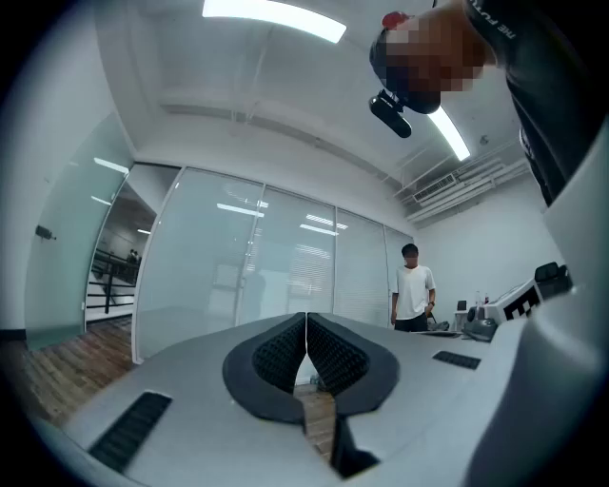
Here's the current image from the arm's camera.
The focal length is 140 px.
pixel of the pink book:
no pink book in view
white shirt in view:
yes
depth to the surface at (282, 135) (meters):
2.21
